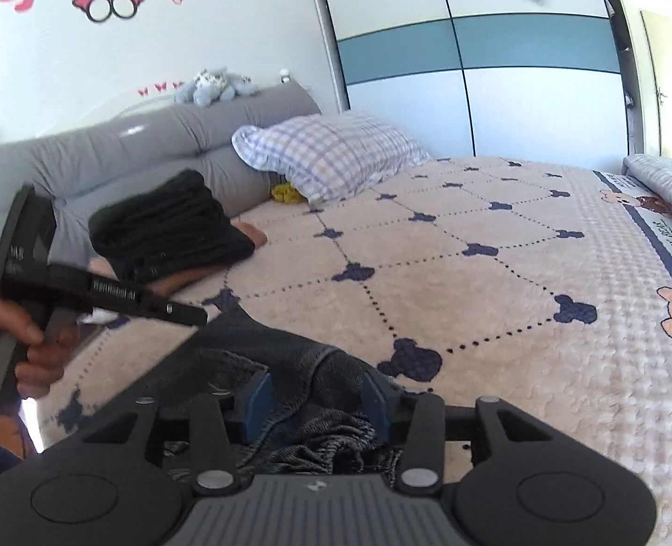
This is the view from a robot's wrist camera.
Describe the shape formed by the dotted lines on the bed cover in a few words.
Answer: Diamond-shaped grid
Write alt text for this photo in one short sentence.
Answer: A gripper reaches toward dark denim on a bed with a patterned cover, with a checked pillow and a grey headboard behind.
Which sits in front relative to the camera, the point at (114, 55) or the point at (488, 242)?
Answer: the point at (488, 242)
Is the checked pillow at (327, 150) farther from the camera than the grey headboard at (136, 140)? Return a boolean.
Answer: true
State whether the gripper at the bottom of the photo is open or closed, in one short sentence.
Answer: The gripper is open, with a gap between its two jaws.
